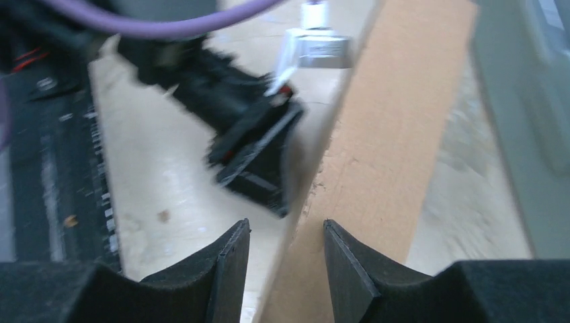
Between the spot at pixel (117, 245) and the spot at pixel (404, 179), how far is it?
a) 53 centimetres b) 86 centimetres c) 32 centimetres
c)
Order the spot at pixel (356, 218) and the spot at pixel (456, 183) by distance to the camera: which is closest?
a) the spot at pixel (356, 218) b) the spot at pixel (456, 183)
a)
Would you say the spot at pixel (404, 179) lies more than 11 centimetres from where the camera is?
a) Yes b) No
a)
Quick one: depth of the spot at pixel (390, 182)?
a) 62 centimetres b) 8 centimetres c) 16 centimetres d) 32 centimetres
c)
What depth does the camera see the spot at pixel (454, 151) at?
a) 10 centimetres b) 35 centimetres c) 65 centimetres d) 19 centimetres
b)
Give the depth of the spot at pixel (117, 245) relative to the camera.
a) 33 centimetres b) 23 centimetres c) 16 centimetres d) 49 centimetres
a)
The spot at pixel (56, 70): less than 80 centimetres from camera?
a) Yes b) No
a)
